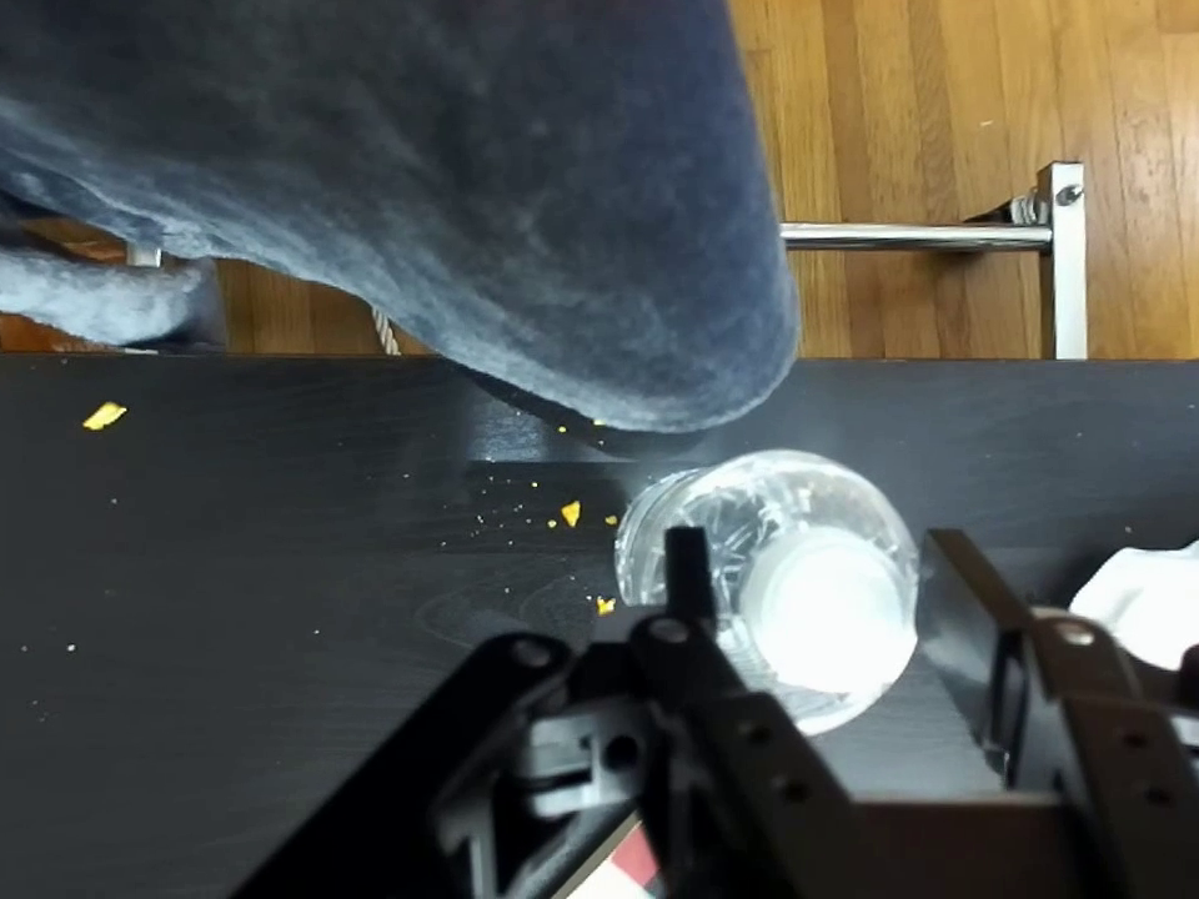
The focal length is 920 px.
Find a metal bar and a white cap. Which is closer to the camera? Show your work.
Metal bar: pixel (956, 239), depth ≈ 77.8 cm
White cap: pixel (822, 603), depth ≈ 15.1 cm
Compare the depths: 15.1 < 77.8
Closer to the camera: white cap
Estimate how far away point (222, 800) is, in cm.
35.5
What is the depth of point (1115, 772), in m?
0.085
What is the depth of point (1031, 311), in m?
0.857
